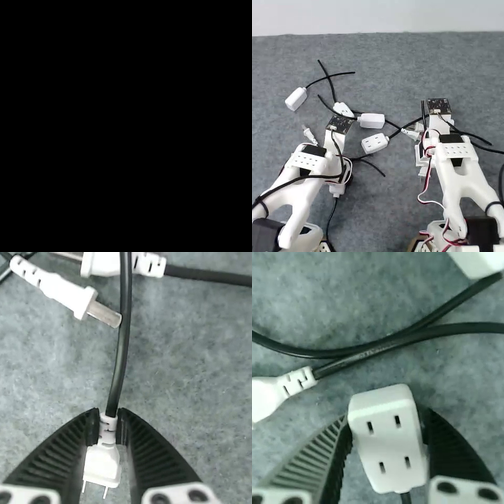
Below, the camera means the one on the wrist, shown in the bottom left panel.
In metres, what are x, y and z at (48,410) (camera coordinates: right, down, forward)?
(-0.047, 0.019, 0.142)

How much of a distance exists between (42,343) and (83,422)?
0.169 feet

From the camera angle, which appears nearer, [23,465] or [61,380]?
[23,465]

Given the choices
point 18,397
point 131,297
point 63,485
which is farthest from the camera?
point 18,397

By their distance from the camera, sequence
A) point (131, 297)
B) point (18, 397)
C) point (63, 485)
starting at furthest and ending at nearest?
point (18, 397), point (131, 297), point (63, 485)

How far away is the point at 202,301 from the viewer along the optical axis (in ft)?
0.414

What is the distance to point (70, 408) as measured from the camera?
0.142 metres

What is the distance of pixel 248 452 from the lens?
150mm

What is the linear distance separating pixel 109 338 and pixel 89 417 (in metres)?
0.044

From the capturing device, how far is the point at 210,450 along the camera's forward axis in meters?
0.149

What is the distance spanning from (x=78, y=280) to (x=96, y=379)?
0.054 m

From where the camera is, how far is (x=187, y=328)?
13.0cm

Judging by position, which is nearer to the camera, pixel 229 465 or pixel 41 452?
pixel 41 452

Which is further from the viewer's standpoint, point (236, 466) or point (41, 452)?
point (236, 466)

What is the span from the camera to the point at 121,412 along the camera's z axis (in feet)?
0.404

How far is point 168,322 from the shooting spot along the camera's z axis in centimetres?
12.9

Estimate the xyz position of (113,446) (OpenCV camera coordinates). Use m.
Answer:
(-0.007, 0.036, 0.127)

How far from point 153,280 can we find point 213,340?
0.150 ft

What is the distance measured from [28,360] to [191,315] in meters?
0.093

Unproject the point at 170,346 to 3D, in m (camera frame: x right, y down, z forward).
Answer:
(0.024, -0.017, 0.132)

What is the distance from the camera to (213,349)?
0.133m

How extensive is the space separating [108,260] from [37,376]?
2.88 inches

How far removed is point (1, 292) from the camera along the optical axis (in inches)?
4.87
